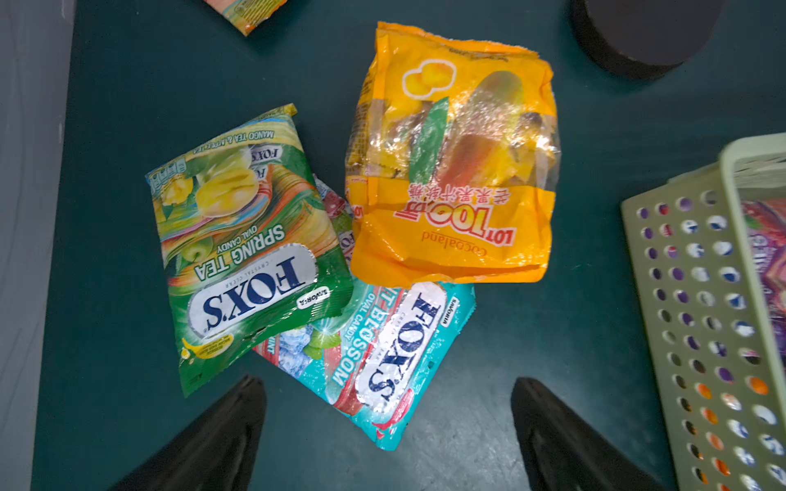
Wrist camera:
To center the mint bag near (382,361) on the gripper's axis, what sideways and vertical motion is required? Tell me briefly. Shift 0.004 m left and 0.077 m down.
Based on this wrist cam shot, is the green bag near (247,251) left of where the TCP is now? Yep.
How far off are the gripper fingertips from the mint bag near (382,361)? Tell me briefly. The fingertips are 0.109 m from the mint bag near (382,361).
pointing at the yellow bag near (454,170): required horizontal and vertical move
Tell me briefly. Jog 0.046 m right and 0.040 m up.
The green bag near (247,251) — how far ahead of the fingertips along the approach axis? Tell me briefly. Still 0.106 m.
